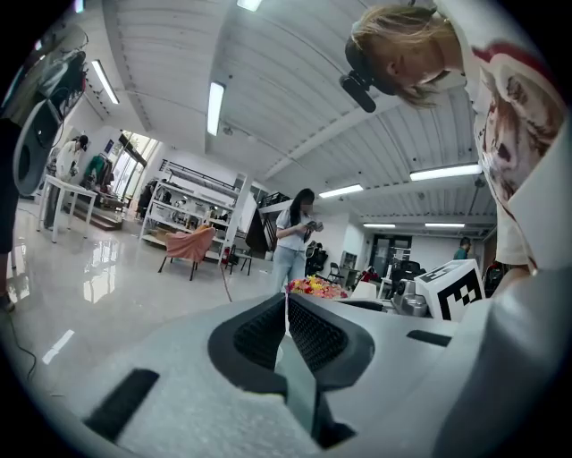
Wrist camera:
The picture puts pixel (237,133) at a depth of 2.47 m.
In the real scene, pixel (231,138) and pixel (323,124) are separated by 2.10 m, point to point.
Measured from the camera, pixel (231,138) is 2.64 m away.
